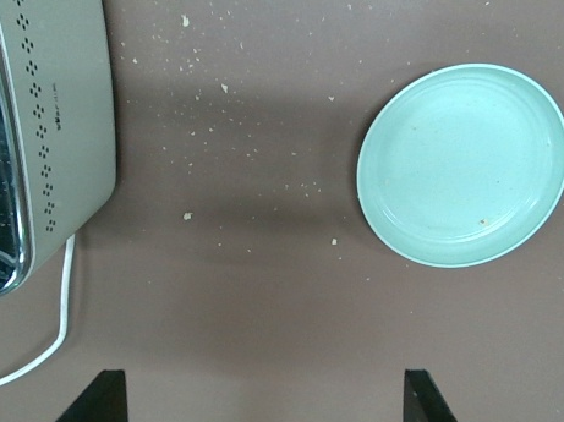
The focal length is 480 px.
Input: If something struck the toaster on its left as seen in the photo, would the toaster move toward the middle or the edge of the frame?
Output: The middle
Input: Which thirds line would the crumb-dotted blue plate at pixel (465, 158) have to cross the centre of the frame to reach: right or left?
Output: Left
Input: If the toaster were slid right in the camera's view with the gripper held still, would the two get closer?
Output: Yes
